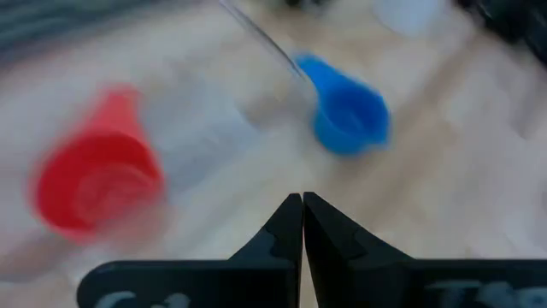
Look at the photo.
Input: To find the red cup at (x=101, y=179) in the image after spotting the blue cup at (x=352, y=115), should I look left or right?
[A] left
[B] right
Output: A
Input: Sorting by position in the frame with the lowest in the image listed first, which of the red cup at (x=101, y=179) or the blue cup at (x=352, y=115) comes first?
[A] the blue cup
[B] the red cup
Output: B
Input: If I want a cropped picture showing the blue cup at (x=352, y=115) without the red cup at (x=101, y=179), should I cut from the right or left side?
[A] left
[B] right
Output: A
